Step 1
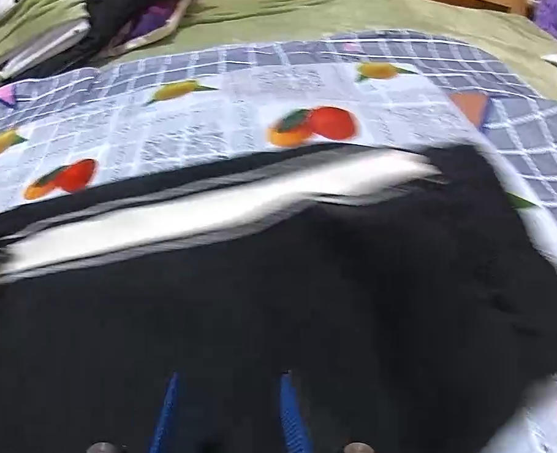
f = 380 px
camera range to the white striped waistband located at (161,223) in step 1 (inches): 9.5
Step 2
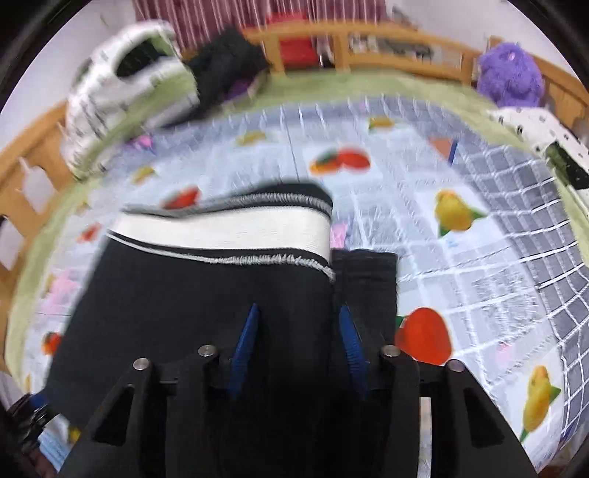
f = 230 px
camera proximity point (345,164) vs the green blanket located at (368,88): point (345,164)
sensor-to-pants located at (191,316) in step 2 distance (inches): 5.1
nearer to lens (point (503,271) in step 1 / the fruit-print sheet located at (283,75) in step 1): point (503,271) in step 1
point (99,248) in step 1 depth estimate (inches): 9.1
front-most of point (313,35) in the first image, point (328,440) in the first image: point (328,440) in the first image
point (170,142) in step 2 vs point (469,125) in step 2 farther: point (170,142) in step 2
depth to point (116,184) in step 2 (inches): 15.1
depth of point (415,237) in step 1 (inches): 8.7
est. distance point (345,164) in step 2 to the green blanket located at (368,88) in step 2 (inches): 19.5
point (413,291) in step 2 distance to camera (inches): 7.1
